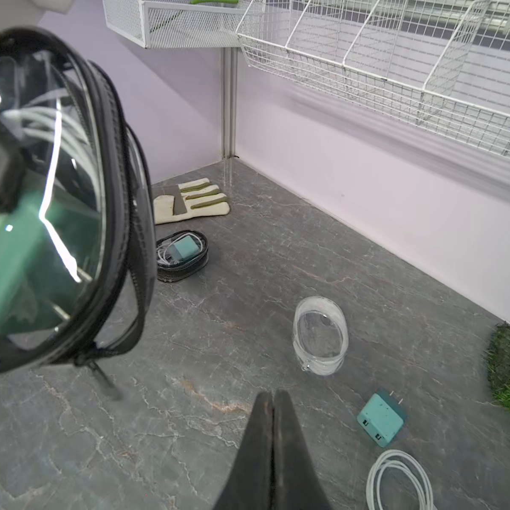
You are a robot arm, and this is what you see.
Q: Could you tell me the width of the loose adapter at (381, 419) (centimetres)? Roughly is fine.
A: 5 centimetres
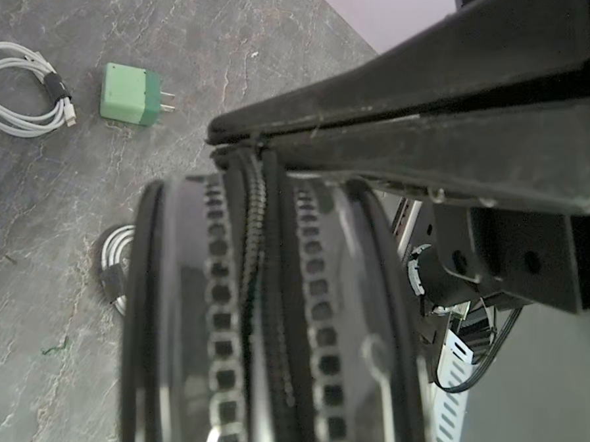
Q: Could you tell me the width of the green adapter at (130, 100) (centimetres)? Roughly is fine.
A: 5 centimetres
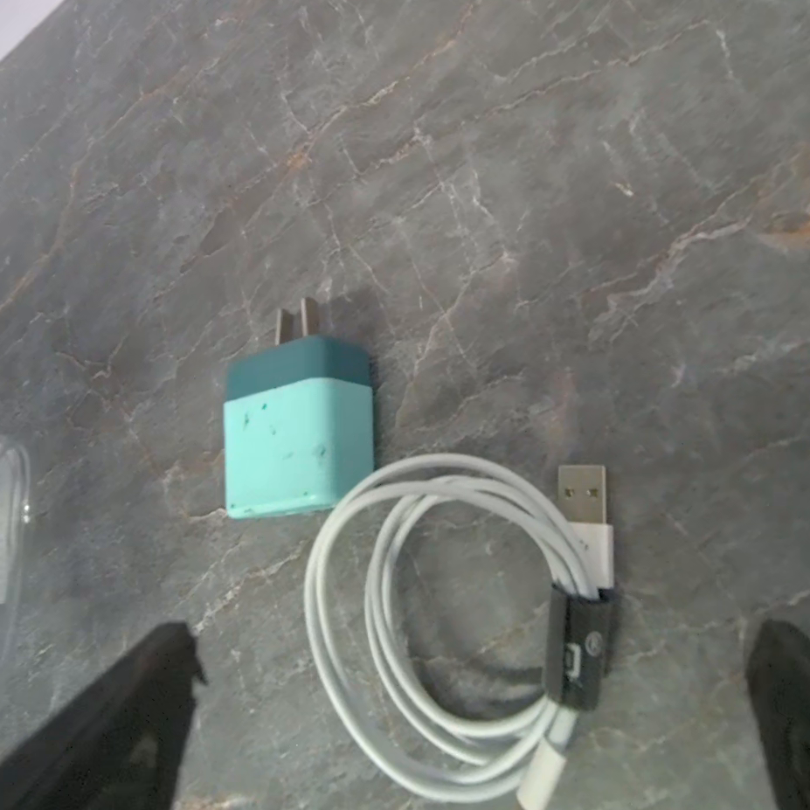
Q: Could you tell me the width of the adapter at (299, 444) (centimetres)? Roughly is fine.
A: 5 centimetres
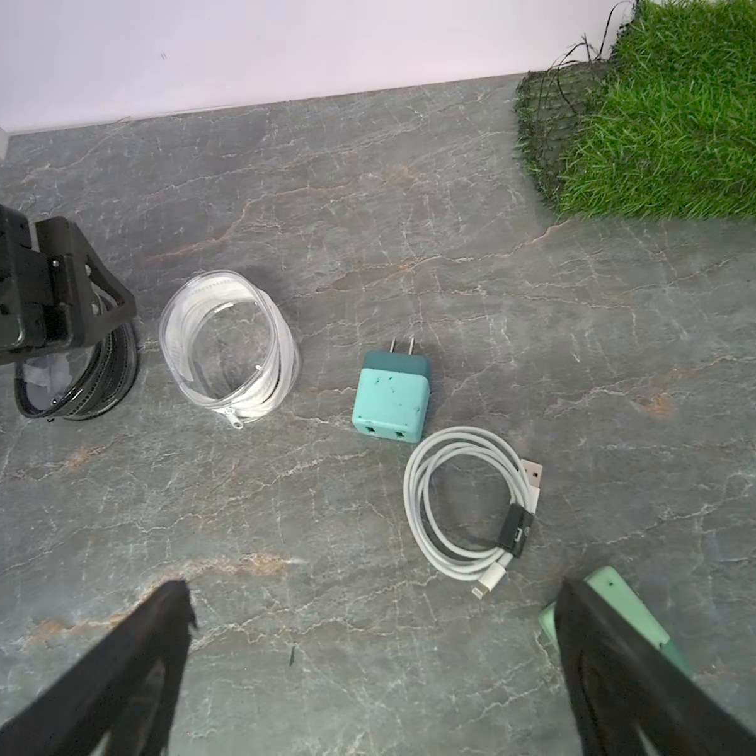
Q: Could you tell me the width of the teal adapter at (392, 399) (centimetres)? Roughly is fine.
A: 4 centimetres
